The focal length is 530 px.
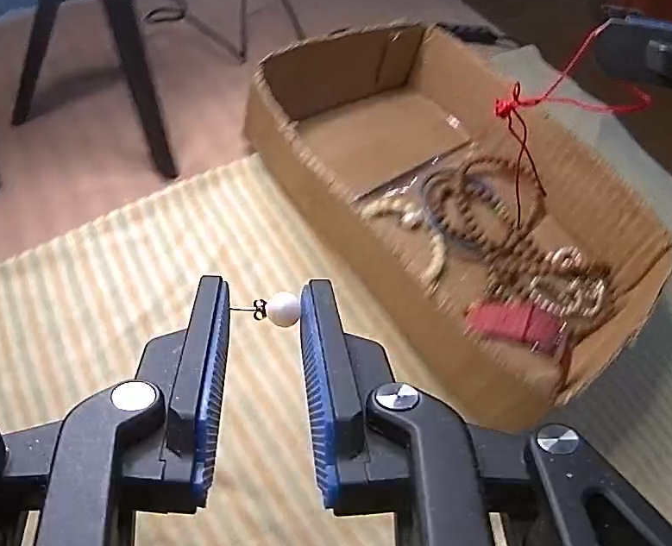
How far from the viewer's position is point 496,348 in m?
0.241

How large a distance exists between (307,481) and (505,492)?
0.586 feet

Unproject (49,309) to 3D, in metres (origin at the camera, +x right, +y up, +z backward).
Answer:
(-0.148, -0.025, -0.251)

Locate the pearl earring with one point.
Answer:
(282,308)

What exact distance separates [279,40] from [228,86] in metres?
0.084

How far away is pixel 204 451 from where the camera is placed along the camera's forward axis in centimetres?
7.8

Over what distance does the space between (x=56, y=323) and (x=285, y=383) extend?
0.399ft

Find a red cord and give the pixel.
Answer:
(522,125)

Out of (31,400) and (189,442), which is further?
(31,400)

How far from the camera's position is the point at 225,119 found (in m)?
0.364

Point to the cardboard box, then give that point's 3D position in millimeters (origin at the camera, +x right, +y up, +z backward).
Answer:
(310, 167), at (-13, 54, -268)

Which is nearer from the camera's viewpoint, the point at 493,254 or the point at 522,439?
the point at 522,439

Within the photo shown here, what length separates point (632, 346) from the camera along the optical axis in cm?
32.3

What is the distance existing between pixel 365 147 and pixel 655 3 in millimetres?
1529

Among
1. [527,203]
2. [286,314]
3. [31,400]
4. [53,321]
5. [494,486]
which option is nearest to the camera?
[494,486]

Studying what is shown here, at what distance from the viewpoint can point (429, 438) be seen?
0.253ft

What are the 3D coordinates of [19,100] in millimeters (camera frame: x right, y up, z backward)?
(-221, 114, -310)

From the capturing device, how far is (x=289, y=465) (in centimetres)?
24.1

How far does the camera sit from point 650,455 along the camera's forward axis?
0.280m

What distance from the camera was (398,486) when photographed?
2.99 inches
